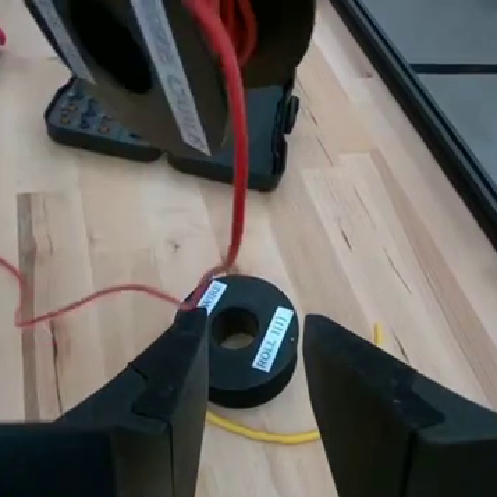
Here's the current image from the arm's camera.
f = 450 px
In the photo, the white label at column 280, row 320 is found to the right of the gripper.
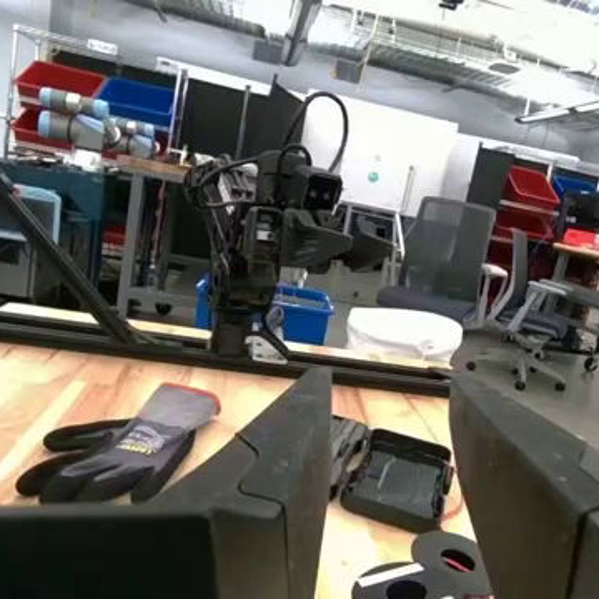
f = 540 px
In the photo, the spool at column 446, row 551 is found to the right of the gripper.
